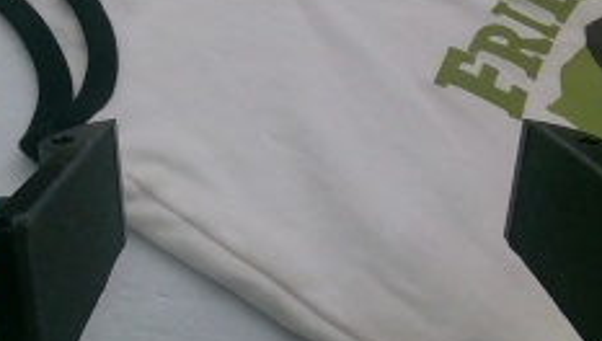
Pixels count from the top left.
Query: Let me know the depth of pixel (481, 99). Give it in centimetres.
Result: 17.9
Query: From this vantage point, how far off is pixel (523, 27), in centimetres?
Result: 20.7
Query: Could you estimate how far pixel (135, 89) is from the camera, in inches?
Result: 6.6
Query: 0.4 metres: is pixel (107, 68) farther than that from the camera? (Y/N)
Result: N
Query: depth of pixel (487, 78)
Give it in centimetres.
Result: 18.6
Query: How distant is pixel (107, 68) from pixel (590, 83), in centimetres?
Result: 15.6
